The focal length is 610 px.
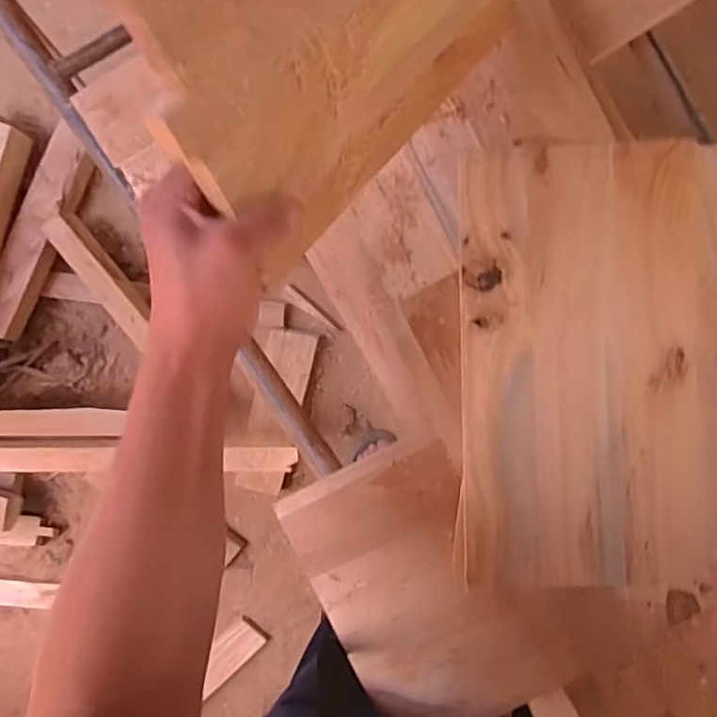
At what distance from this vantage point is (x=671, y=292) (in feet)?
1.768

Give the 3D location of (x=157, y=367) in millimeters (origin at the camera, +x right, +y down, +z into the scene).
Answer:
(-110, 6, 356)

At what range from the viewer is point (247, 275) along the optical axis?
1.202ft

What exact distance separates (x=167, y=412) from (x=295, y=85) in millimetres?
213

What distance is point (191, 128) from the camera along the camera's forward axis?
34.5 centimetres

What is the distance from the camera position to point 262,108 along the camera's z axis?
37.9 cm

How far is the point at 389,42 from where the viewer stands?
460 millimetres

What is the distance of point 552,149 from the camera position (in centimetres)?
56.1

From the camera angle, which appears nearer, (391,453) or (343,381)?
(391,453)

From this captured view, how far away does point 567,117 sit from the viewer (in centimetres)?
61.1

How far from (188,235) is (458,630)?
45.3 centimetres

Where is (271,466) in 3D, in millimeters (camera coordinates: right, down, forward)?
(-143, 186, 1056)

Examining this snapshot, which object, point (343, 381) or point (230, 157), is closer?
point (230, 157)

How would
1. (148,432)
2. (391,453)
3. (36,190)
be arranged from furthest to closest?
1. (36,190)
2. (391,453)
3. (148,432)

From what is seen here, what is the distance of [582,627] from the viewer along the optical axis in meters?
0.574

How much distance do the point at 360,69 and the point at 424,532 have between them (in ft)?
1.353

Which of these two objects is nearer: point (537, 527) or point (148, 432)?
point (148, 432)

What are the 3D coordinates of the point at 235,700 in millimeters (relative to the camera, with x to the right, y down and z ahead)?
(-266, 755, 1336)

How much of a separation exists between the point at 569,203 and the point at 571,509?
0.281 m

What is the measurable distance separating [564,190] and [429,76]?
15.9 cm

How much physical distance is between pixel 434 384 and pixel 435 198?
18.6 centimetres

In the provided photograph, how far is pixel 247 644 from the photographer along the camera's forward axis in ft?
4.369

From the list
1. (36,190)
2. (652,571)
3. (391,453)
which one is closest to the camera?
(652,571)
